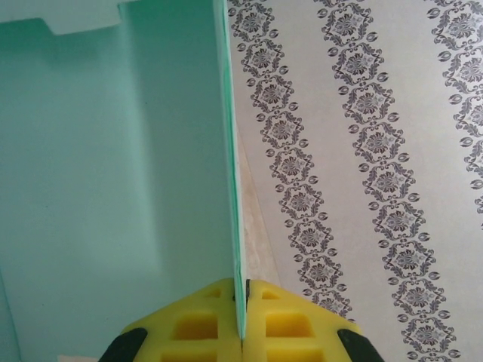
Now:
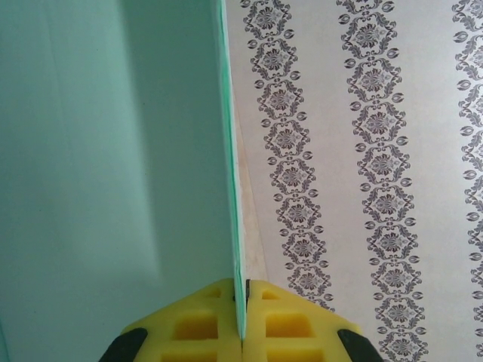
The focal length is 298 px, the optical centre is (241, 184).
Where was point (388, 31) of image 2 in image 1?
[375, 58]
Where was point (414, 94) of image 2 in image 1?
[409, 112]
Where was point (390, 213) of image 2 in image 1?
[402, 229]
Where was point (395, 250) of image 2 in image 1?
[412, 268]
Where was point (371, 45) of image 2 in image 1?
[361, 72]
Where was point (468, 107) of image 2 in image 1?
[463, 119]
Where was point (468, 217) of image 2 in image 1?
[482, 227]
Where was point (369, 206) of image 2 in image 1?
[380, 224]
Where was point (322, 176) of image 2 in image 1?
[330, 198]
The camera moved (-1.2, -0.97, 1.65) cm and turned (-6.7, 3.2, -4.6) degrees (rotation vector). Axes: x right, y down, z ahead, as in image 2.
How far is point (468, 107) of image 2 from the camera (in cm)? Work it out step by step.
Match in image 1: (463, 119)
Lens distortion: small
With the camera's turn undone = (463, 119) rotated by (6.7, -3.2, 4.6) degrees = (450, 102)
Parallax in x = 450 - 468 = -18 px
Pixels from centre = 450 - 241 = 209 px
Depth = (focal length × move right - pixels from centre × move ahead) / parallax = (298 × (-1.2) - 209 × 1.65) / (-18) = (-357.6 - 344.85) / (-18) = -702.45 / (-18) = 39.0 cm
